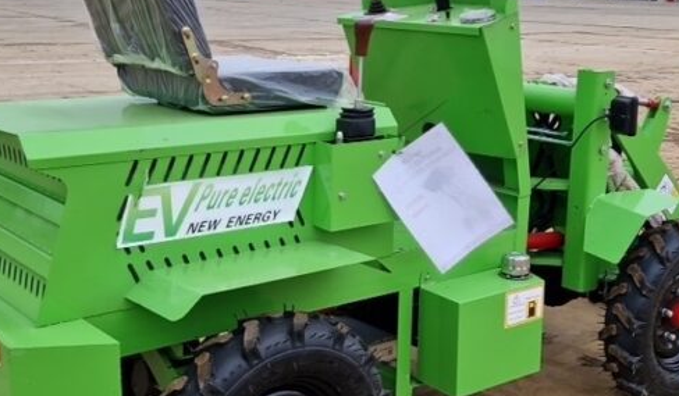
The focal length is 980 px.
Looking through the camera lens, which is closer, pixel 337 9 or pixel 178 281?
pixel 178 281

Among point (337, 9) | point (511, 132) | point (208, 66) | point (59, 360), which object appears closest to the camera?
point (59, 360)

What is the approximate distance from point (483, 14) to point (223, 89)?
0.98 metres

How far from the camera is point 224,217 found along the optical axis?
9.05 feet

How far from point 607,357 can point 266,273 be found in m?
1.61

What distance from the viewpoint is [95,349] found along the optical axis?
94.2 inches

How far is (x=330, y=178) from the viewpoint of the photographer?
9.49 ft

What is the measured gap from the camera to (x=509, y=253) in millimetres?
3425

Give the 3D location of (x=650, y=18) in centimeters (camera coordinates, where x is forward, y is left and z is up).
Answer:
(3158, -999, 577)

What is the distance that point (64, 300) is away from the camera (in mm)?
2517

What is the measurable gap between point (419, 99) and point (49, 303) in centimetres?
162

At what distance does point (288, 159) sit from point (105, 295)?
2.16 ft

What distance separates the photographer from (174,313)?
2.43 meters

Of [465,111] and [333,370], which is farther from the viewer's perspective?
[465,111]

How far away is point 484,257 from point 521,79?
62 centimetres

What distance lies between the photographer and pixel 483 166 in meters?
3.64

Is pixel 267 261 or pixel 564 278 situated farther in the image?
pixel 564 278

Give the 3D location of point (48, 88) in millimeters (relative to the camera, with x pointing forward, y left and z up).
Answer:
(11435, 3353, 1264)

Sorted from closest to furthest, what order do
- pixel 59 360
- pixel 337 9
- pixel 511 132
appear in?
pixel 59 360 < pixel 511 132 < pixel 337 9

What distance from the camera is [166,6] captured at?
2.73m

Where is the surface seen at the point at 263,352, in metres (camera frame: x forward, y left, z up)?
(2.52, 0.19, -0.40)

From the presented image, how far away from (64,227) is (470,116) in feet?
5.07

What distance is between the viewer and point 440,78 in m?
3.46
